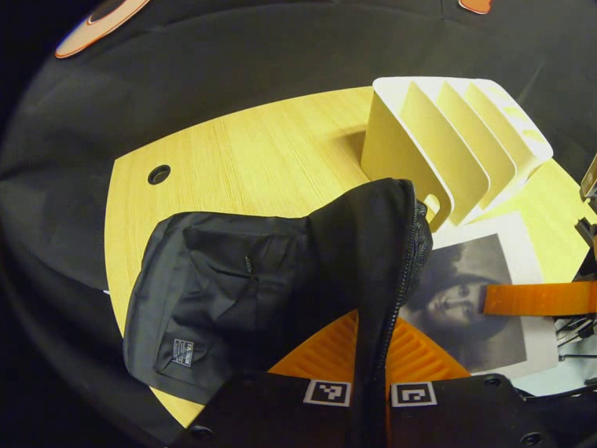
Say which is more distant from the camera: the black schoolbag located at x=236, y=281 or the wooden table located at x=244, y=156.
The wooden table

So is the spot at x=265, y=345 further from the camera than 10 cm, would you say? True or false?
True

what is distance of the spot at x=541, y=243 to the camera
I need it in cm. No need to be exact.
36 cm

Of the spot at x=355, y=152 and the cream bookshelf located at x=448, y=137, which has the smaller depth?
The cream bookshelf located at x=448, y=137

Which of these two is further from the camera: the spot at x=417, y=171, the spot at x=314, y=207?
The spot at x=314, y=207

The spot at x=249, y=310: less than 20 cm from camera? True or false?
False

